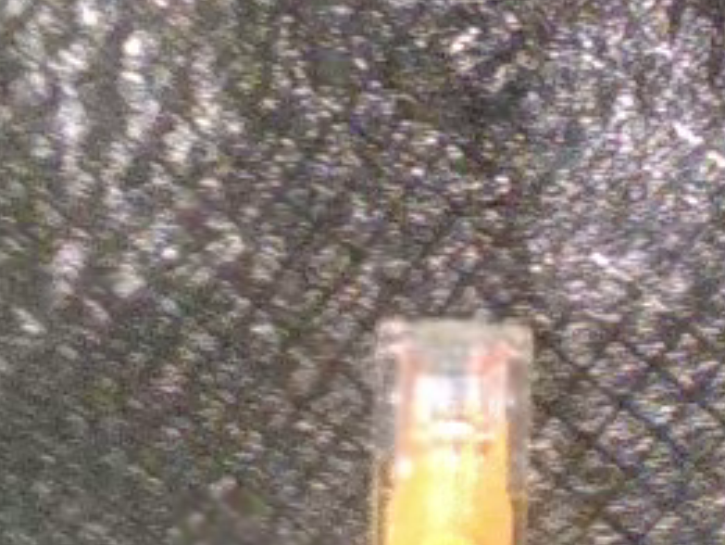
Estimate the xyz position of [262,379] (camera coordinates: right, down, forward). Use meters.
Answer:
(-0.018, 0.019, 0.303)

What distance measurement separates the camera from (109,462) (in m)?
0.30

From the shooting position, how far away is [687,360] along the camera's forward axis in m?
0.30

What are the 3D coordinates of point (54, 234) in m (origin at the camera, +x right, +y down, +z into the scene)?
(-0.054, -0.007, 0.303)

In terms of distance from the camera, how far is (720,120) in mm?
294

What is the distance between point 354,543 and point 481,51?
90 mm

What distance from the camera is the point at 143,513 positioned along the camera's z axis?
0.30 meters

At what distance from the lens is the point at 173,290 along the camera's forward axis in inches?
11.92

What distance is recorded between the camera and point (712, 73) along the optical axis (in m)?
0.29

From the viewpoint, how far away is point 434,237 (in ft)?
0.98

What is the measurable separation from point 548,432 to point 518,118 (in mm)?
56

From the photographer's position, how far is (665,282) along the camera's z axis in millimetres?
297

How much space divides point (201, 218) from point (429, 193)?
0.04 metres

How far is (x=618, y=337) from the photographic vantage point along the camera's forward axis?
0.977 feet

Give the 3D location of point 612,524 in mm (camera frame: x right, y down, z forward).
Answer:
(45, 45, 299)
